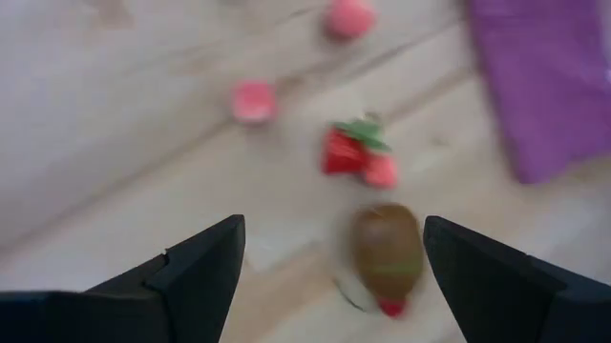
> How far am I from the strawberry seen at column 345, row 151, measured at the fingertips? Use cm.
Distance is 10.5 cm.
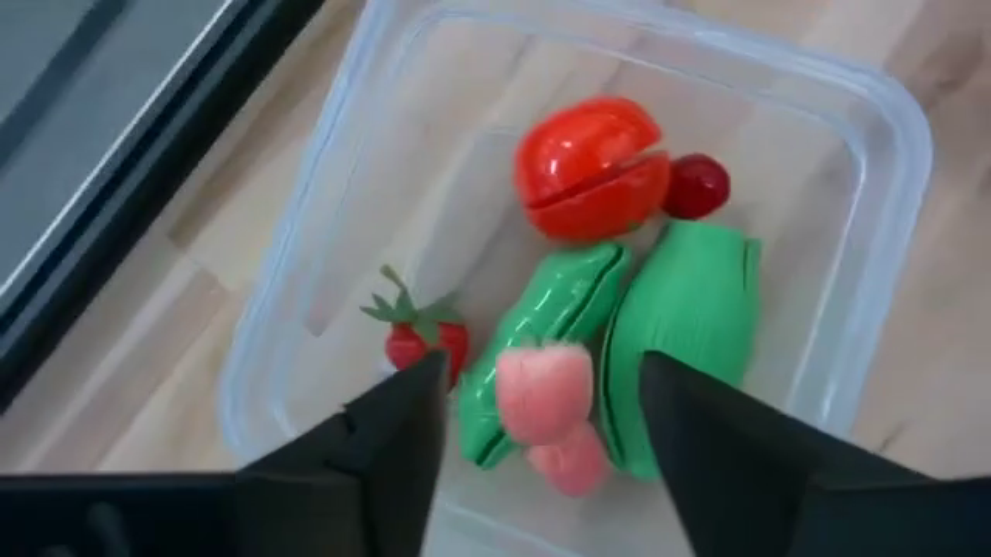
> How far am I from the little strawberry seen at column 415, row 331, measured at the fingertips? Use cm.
Distance is 11.5 cm.
